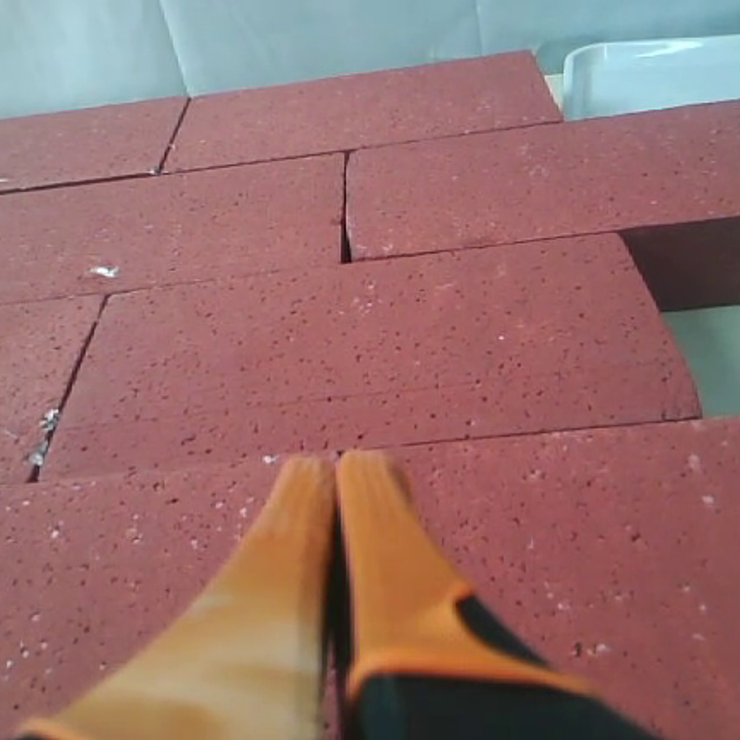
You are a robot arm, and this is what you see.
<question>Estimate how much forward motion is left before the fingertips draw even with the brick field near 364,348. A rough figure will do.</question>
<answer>~0.21 metres.</answer>
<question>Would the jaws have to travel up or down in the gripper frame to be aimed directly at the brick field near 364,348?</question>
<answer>Down.</answer>
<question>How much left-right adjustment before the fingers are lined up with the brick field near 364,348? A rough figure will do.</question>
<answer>Right: 0.01 metres.</answer>
